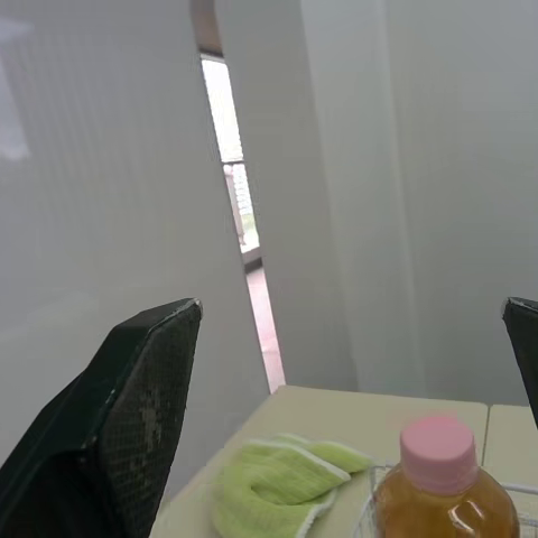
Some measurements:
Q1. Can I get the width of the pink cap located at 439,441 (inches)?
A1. 1.1 in.

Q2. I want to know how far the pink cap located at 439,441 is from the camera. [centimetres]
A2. 17.8 cm.

